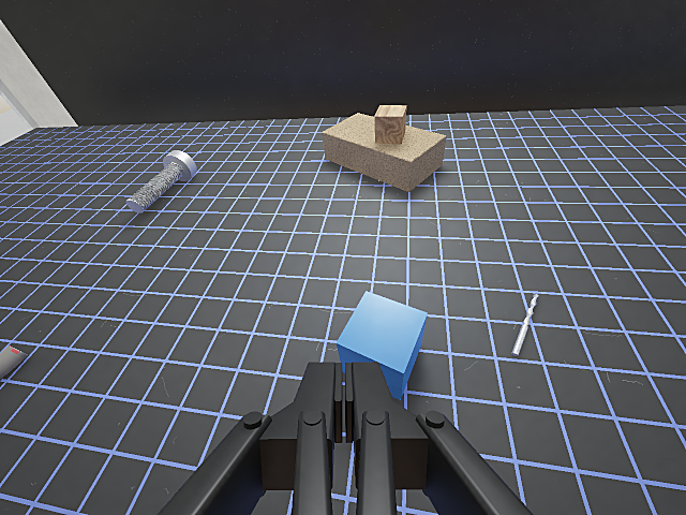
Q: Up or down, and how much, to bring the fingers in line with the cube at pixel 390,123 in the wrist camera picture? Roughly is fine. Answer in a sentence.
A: Moving 15 cm up aligns it.
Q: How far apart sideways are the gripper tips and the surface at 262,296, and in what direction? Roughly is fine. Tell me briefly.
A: Roughly 7 cm to the left for the surface at 262,296.
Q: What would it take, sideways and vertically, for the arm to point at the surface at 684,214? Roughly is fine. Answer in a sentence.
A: Jog 31 cm to the right and 5 cm up.
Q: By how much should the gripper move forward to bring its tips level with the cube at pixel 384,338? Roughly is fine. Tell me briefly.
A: Approx. 6 cm.
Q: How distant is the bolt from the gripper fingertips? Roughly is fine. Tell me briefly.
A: About 36 cm from the bolt.
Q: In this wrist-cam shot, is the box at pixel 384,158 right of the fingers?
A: yep
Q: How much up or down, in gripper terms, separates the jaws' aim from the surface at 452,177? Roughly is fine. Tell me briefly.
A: Should be 9 cm up.
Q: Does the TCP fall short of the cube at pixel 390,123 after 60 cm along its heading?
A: nope
